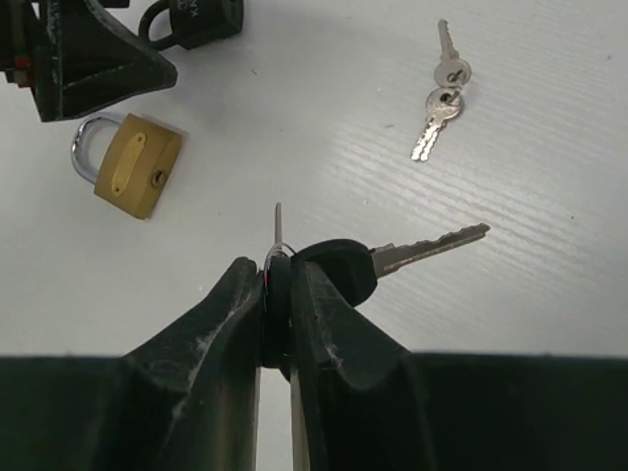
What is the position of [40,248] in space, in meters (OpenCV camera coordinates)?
(-0.223, 0.011, 0.410)

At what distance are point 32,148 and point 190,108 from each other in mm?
170

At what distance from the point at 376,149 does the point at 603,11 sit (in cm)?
13.7

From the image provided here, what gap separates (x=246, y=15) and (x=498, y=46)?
0.576 feet

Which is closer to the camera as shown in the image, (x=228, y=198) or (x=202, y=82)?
(x=228, y=198)

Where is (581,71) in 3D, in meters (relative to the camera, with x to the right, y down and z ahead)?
(0.138, -0.085, 0.269)

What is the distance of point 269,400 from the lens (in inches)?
12.31

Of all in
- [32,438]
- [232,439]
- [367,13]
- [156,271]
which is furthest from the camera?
[156,271]

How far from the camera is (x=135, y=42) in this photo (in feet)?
0.897

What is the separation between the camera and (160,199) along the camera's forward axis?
36.7 cm

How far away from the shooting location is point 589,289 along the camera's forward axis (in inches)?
10.07

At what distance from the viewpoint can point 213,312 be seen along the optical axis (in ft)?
0.321

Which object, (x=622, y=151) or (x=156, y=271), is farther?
(x=156, y=271)

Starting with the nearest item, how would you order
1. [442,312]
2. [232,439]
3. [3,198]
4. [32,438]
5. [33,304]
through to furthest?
[32,438], [232,439], [442,312], [33,304], [3,198]

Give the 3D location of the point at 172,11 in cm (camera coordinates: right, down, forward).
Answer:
(-10.2, -16.1, 35.6)

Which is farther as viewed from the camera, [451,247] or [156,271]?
[156,271]

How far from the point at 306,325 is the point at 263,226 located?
0.786 feet

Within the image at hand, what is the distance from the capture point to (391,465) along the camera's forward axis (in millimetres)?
41

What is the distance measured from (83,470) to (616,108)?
293 millimetres

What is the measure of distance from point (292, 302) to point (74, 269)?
0.322 m

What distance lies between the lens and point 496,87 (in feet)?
0.934

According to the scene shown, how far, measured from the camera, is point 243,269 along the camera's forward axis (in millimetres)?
125

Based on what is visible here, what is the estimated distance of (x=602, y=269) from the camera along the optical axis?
0.255 m
